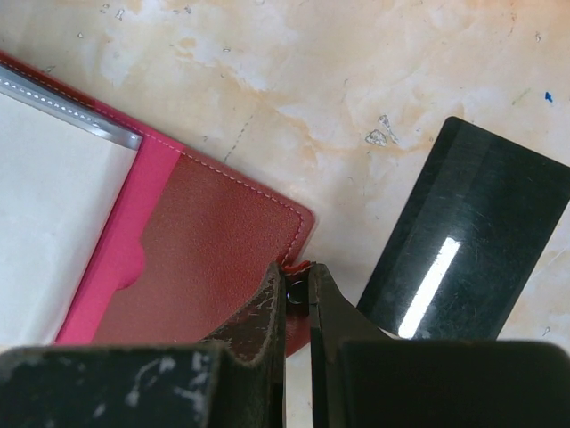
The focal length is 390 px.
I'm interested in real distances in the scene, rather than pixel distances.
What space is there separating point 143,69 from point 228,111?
0.04 metres

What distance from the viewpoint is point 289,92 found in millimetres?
149

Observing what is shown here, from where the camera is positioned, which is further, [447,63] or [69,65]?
[69,65]

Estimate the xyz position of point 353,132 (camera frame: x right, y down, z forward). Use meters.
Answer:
(0.026, -0.031, 0.146)

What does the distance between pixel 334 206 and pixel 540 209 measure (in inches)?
3.02

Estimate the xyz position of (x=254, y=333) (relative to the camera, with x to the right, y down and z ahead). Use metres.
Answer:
(-0.006, 0.025, 0.081)

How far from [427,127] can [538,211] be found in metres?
0.05

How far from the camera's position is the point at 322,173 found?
0.489 ft

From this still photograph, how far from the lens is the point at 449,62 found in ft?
0.45

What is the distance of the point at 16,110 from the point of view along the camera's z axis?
0.444ft

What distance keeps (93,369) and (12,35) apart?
18.8 cm

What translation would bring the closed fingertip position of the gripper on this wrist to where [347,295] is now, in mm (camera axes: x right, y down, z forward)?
(17, 11, 2)

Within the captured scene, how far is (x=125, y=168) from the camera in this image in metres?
0.15

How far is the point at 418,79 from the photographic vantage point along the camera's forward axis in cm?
14.0

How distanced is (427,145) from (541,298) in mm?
72

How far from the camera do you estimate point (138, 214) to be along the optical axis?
6.28 inches

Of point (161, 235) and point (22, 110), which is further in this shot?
point (161, 235)

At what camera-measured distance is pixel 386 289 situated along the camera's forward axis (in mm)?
148

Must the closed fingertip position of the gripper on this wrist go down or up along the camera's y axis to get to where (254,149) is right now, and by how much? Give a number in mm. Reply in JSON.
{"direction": "up", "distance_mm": 47}

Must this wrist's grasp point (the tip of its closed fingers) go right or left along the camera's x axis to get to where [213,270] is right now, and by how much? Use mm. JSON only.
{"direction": "left", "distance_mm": 36}

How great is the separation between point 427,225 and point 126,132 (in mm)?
121

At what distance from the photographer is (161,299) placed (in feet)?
0.52

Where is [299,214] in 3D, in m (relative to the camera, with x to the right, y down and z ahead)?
(0.006, 0.000, 0.151)

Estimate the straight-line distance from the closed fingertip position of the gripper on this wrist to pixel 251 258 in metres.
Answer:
0.02
